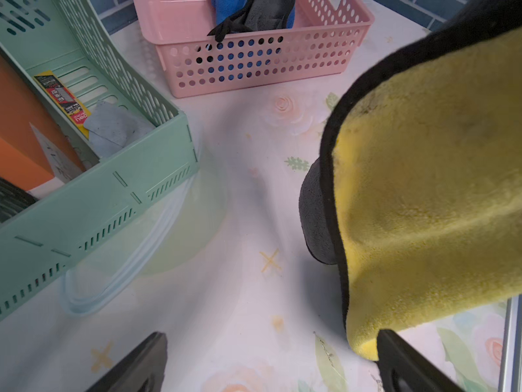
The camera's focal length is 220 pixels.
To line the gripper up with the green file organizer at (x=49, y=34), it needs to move 0.29 metres to the left.
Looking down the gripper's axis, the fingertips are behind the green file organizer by 0.29 metres.
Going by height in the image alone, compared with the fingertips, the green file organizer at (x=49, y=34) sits higher.
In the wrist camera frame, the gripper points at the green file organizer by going up.
